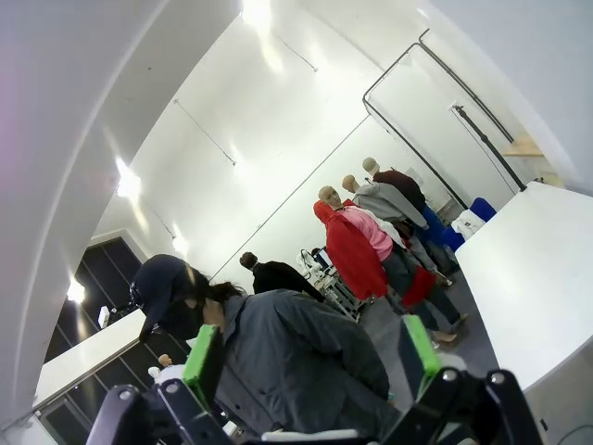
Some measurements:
**Report the point-to-point distance between point (409,237) and point (427,291).
(a) 0.98 metres
(b) 4.39 metres
(c) 2.67 metres
(d) 1.62 metres**
a

**What is the distance between the camera and point (263,143)?
(a) 5.51 metres
(b) 18.75 metres
(c) 12.46 metres
(d) 8.29 metres**
a

**Which of point (570,165) and point (427,291) is at the greater distance from the camera?
(a) point (427,291)
(b) point (570,165)**
a

**Tell me the distance from the viewpoint to point (409,237).
(a) 3.28 metres
(b) 1.81 metres
(c) 1.00 metres
(d) 5.93 metres**
a

**Guess how far point (112,270) is from the lens.
(a) 45.91 metres
(b) 12.52 metres
(c) 6.54 metres
(d) 23.97 metres**
c

